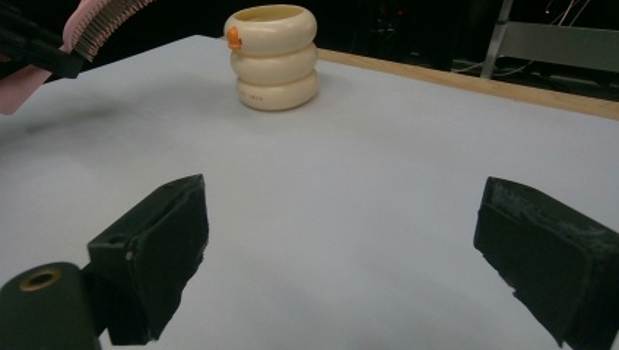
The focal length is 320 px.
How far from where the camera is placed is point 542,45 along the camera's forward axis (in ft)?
4.585

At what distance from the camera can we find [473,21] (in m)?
1.551

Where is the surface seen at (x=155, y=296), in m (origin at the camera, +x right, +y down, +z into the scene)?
(-0.032, 0.026, 0.066)

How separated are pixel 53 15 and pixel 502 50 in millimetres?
1790

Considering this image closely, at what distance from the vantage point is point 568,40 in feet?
4.373

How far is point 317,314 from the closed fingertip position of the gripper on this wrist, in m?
0.103

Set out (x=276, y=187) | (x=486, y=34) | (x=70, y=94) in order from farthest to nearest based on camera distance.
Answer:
(x=486, y=34) > (x=70, y=94) > (x=276, y=187)

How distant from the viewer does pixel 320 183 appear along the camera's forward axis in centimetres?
27.3

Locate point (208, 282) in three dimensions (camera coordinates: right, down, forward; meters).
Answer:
(-0.065, 0.070, 0.204)

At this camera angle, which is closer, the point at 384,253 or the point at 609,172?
the point at 384,253

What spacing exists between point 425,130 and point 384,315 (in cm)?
20.7

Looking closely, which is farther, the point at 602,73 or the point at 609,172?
the point at 602,73

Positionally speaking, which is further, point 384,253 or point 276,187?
point 276,187

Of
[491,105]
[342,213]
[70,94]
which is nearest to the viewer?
[342,213]

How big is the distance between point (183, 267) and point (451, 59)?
72.43 inches

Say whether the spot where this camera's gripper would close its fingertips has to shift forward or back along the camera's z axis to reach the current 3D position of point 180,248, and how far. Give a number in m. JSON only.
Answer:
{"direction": "back", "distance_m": 0.037}

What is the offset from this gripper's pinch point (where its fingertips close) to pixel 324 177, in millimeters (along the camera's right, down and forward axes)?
(5, -4, 166)

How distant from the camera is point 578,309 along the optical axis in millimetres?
61

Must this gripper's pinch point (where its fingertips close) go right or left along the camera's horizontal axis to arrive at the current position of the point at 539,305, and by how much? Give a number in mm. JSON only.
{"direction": "right", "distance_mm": 43}

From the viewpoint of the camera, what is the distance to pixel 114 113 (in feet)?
1.313

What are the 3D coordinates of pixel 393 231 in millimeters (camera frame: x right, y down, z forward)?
(60, 41, 226)

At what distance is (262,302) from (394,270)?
3.36 inches

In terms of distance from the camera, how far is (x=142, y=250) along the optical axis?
61 mm

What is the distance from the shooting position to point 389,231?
227 millimetres

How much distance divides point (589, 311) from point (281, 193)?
21.9 centimetres

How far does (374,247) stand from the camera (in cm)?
21.7
